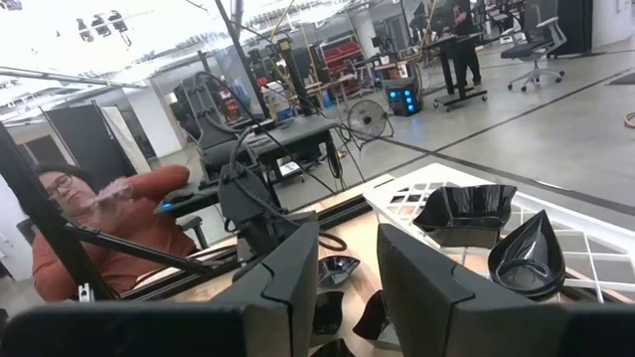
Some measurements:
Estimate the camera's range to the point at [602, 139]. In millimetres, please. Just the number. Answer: 2490
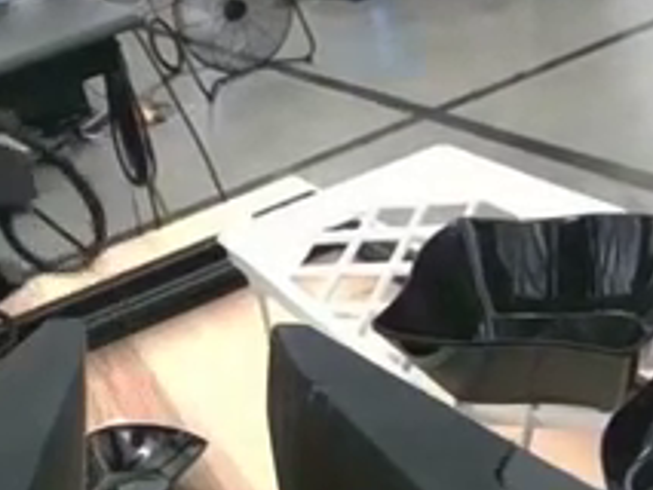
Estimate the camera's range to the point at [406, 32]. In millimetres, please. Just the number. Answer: 4160
